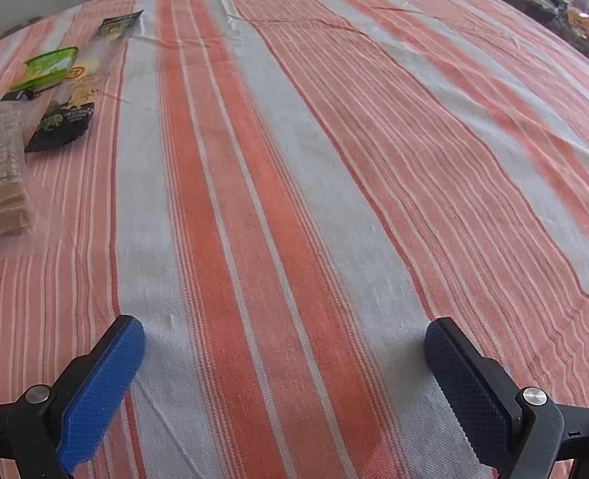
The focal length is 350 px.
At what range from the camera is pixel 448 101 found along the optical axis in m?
0.201

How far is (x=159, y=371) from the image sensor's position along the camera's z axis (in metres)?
0.109

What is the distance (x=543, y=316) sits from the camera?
120 millimetres

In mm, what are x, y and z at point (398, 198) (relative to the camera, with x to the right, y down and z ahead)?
(47, -18, 153)

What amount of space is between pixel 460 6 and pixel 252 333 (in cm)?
44.4

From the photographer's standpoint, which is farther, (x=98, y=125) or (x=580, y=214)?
(x=98, y=125)

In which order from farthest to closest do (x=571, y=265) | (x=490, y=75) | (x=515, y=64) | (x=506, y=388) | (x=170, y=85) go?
(x=515, y=64), (x=490, y=75), (x=170, y=85), (x=571, y=265), (x=506, y=388)

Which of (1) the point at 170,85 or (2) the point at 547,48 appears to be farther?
(2) the point at 547,48

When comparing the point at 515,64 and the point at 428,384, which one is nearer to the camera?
the point at 428,384

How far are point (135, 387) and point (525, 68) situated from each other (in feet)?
1.202

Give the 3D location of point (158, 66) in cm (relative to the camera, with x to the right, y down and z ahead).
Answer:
(-9.9, -12.6, 22.2)

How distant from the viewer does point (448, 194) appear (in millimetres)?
156

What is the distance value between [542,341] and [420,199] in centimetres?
8.5

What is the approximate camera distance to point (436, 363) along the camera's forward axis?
0.344 feet

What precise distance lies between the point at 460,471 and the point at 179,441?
3.67 inches

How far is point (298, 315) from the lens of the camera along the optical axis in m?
0.123

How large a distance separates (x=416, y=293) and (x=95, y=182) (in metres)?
0.158

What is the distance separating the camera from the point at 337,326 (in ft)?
0.397

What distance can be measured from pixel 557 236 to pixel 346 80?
0.515ft

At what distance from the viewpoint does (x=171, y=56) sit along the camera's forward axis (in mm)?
230

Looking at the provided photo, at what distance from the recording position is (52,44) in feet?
0.902

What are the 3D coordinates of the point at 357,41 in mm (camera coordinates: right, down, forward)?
(52, -156, 245)

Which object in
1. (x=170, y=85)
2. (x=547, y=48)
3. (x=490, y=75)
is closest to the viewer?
(x=170, y=85)
